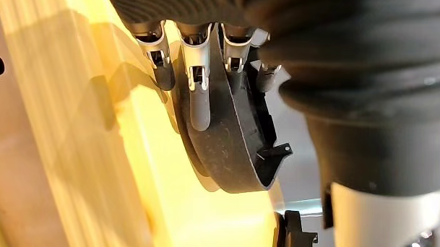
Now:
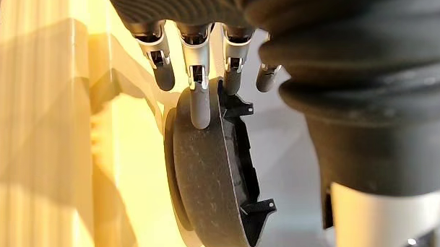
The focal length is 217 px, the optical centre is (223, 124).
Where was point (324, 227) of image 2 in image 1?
on the gripper
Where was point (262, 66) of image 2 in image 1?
on the gripper
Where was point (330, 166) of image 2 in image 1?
on the gripper
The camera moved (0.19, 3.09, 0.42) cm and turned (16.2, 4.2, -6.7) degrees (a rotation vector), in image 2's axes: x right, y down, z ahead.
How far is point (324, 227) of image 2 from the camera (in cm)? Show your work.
Match in image 1: it moves with the camera, so can't triangulate
Depth ≈ 7.4 cm
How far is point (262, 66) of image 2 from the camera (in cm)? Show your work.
Match in image 1: it moves with the camera, so can't triangulate
Depth ≈ 14.3 cm
